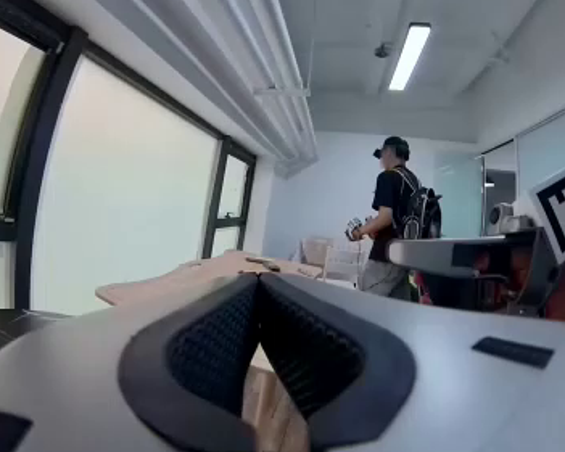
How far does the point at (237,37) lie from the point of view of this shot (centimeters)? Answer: Roughly 94.3 cm.
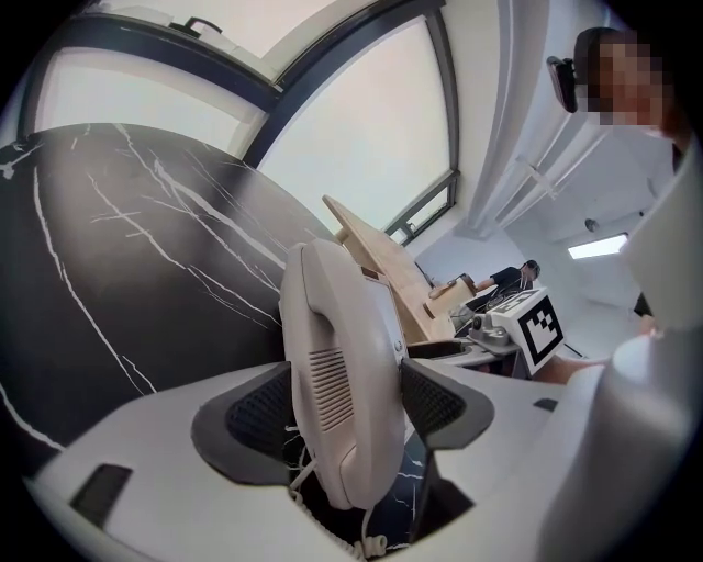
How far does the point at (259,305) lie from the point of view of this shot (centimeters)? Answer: Roughly 14.7 cm.
